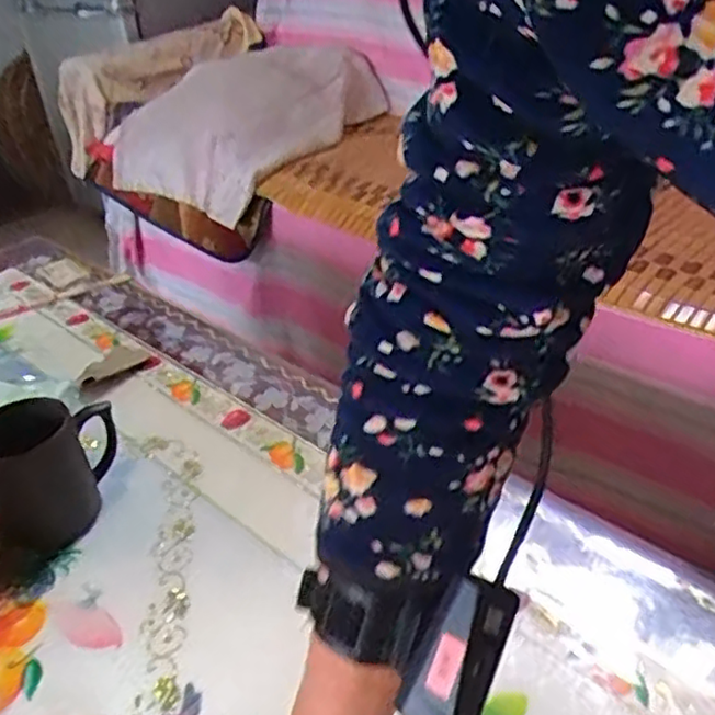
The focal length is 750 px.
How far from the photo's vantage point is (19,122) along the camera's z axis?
7.762 feet

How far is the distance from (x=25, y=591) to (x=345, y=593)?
0.360 metres

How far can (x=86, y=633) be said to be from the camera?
54.8 cm

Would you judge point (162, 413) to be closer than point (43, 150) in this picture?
Yes

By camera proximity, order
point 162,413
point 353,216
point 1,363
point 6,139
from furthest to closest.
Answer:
point 6,139 > point 353,216 > point 1,363 > point 162,413

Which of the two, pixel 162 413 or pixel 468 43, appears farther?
pixel 162 413

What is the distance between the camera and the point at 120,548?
2.006ft

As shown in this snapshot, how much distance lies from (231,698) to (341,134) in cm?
132.9

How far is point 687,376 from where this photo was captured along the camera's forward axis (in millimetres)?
804

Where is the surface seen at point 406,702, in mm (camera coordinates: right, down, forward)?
(22, 153, 330)

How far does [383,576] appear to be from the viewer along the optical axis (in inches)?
13.18

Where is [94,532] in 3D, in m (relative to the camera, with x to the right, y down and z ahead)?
(-0.222, 0.148, 0.630)

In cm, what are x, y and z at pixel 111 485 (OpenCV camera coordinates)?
(-22.3, 11.6, 67.7)

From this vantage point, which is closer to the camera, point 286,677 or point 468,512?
point 468,512

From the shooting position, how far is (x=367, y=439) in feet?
1.080

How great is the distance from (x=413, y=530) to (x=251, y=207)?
1140 millimetres

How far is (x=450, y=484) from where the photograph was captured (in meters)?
0.333

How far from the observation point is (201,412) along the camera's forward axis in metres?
0.771

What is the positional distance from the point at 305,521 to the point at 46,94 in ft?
7.491

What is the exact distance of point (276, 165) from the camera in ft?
4.781

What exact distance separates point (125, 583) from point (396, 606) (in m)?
0.313

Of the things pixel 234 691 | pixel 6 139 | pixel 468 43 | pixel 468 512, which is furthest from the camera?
pixel 6 139

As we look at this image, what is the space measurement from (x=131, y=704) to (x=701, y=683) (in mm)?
370
